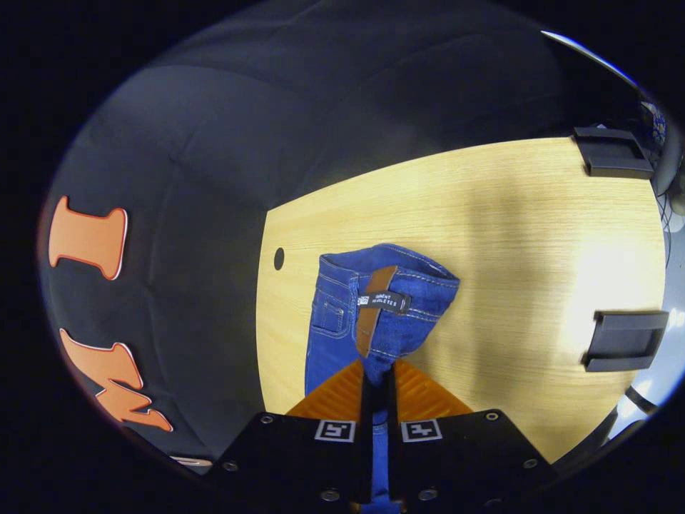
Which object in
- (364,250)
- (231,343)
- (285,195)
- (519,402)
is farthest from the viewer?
(285,195)

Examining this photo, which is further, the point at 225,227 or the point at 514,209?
the point at 225,227

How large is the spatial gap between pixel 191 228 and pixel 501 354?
59.5 cm

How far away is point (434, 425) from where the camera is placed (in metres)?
0.055

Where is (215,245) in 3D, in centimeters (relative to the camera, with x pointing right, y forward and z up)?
(-30.8, 49.2, 3.2)

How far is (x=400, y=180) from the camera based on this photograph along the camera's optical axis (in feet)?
0.926

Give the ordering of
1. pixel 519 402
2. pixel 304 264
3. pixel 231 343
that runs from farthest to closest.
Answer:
1. pixel 231 343
2. pixel 304 264
3. pixel 519 402

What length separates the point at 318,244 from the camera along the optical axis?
1.299 ft

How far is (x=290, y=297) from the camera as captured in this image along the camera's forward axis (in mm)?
445

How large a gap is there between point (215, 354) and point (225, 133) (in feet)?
2.056

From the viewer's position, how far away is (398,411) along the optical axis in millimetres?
73

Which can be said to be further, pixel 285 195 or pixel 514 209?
pixel 285 195

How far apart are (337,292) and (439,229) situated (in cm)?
16.8

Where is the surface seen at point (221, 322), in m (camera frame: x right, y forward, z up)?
(-0.307, 0.492, -0.178)

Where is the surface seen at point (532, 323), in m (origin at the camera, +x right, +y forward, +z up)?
(0.160, 0.137, -0.065)

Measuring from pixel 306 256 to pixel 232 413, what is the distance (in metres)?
0.572

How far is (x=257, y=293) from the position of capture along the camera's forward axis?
0.594 meters

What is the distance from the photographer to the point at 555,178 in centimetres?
13.3

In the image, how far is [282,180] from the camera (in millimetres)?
607

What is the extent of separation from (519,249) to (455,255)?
0.217 feet

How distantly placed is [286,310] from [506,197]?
1.421 feet

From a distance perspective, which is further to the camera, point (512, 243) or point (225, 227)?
point (225, 227)

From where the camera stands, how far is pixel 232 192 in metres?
0.519
